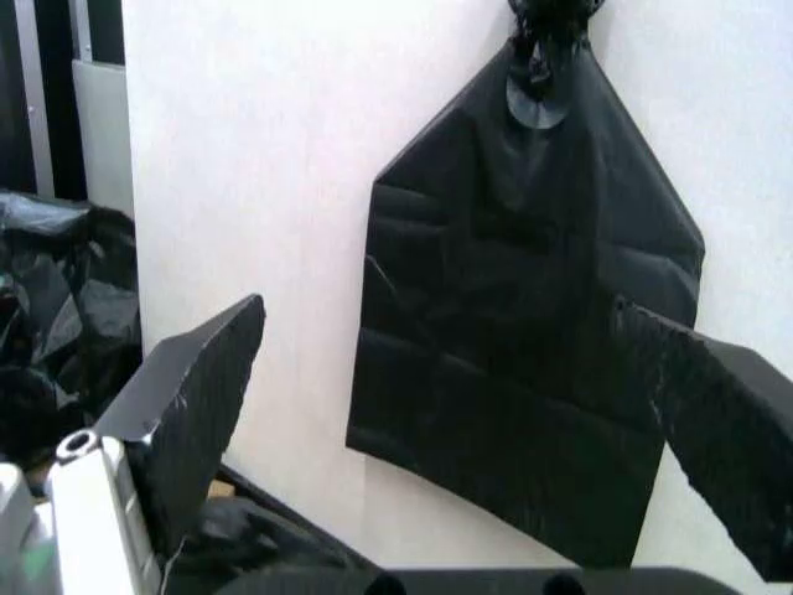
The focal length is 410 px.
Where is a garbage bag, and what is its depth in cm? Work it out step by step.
Position in the image: (529, 207)
Edge pixels: (368, 227), (696, 310)
Size in the image = sqrt((696 - 368)^2 + (310 - 227)^2) = 338 px
True size ≈ 30.8 cm
Distance from the camera = focal length * true size / size in the image = 410 * 30.8 / 338 = 37.4 cm
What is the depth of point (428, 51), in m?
0.405
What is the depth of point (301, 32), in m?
0.464
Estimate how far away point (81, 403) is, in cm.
62.7
